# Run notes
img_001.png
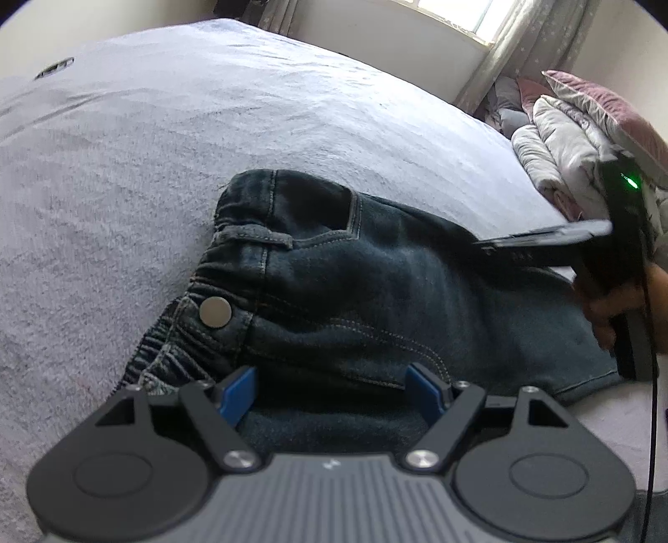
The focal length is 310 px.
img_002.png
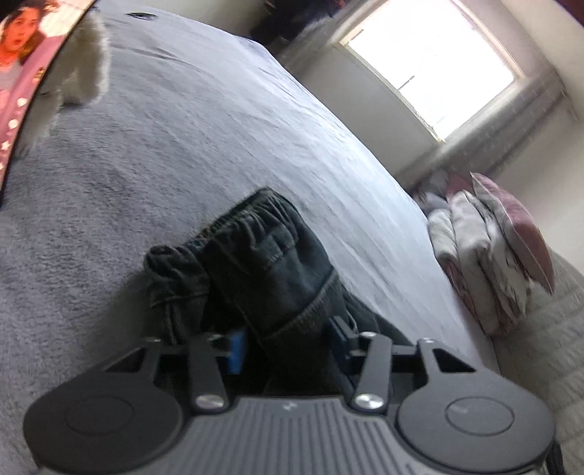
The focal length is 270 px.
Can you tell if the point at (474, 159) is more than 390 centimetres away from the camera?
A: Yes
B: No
B
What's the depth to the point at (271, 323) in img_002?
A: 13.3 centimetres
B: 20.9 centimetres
A
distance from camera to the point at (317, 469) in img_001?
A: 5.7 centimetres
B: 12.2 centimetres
A
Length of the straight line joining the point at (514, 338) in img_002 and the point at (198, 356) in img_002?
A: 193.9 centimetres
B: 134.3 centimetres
B
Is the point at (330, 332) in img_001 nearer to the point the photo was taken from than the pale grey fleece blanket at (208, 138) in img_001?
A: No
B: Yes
B
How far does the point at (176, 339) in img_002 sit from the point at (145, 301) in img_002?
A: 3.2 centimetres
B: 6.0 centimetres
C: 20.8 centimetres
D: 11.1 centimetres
A
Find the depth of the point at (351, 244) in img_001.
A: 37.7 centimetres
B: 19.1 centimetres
B
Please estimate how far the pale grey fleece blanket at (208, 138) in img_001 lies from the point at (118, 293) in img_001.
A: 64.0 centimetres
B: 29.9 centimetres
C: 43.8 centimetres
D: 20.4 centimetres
D
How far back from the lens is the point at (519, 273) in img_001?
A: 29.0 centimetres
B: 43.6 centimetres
A
